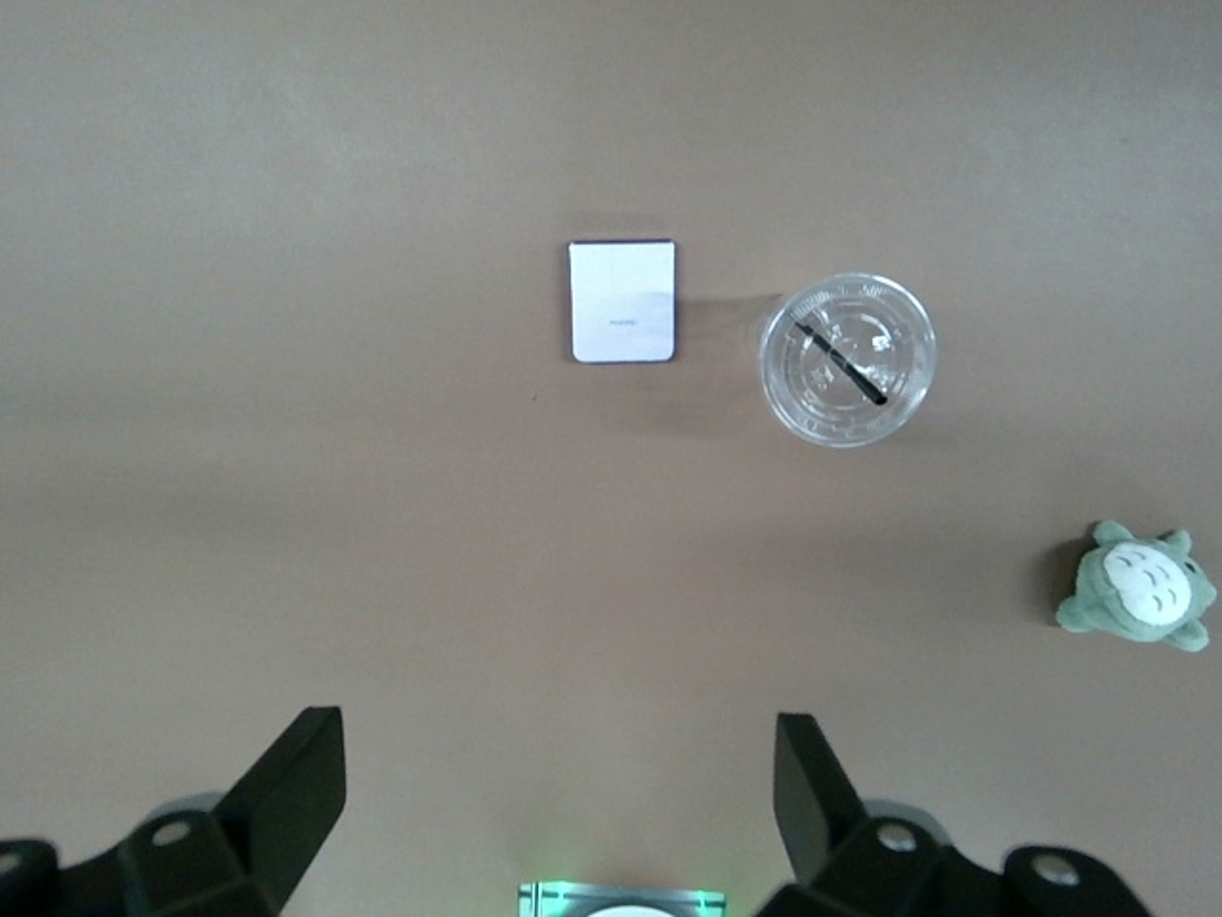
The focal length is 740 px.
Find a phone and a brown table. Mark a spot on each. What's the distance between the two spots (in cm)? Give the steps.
Phone: at (623, 302), depth ≈ 54.1 cm
Brown table: at (285, 537), depth ≈ 60.0 cm
Difference across the image ≈ 32.8 cm
Depth difference = 60.0 - 54.1 = 5.9 cm
Total distance = √(difference across the image² + depth difference²) = √(32.8² + 5.9²) = 33.3 cm
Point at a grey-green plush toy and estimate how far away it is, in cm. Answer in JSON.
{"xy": [1142, 585], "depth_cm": 54.6}
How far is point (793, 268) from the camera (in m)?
0.540
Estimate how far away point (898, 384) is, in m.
0.423
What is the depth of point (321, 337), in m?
0.556
